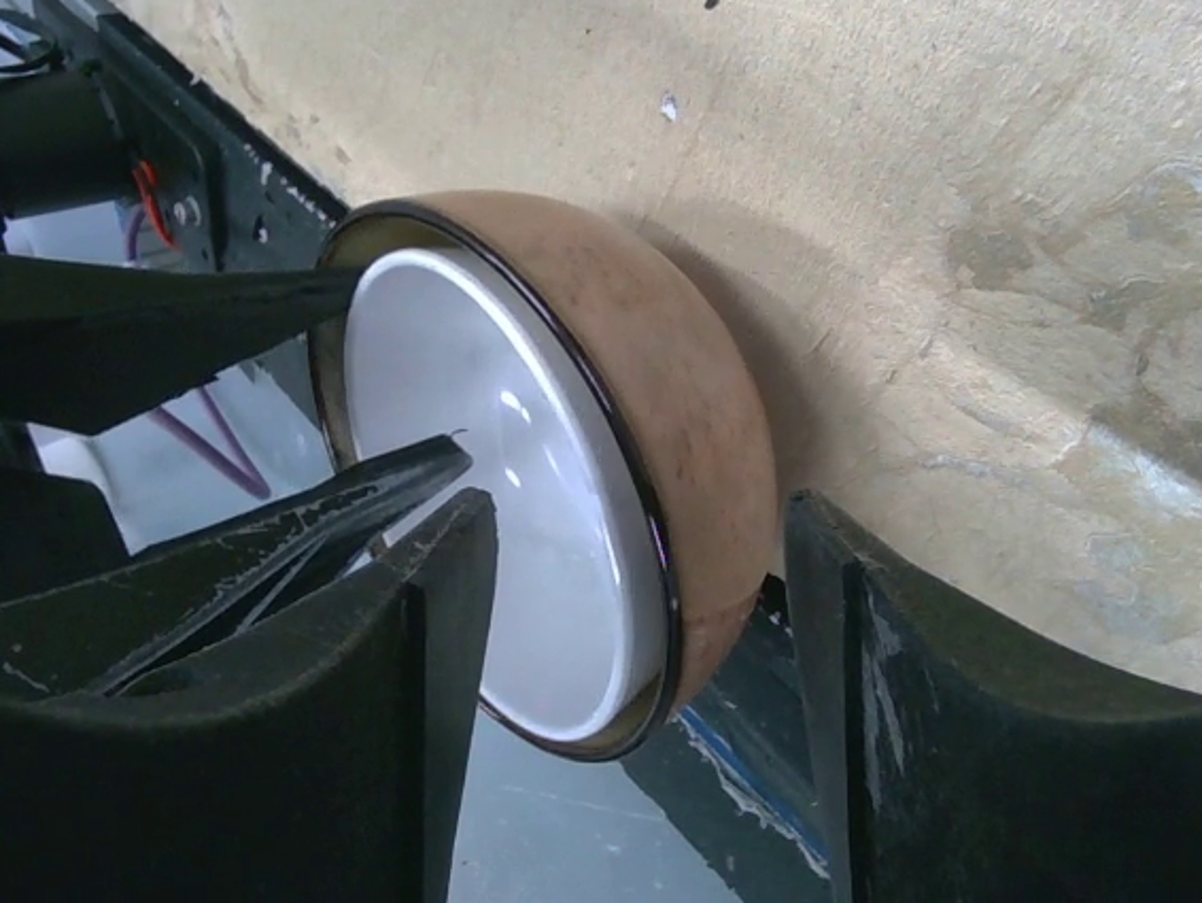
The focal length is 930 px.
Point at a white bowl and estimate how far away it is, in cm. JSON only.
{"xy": [461, 366], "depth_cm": 21.6}
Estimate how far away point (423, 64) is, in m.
0.267
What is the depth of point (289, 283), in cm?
19.8
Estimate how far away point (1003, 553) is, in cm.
18.5
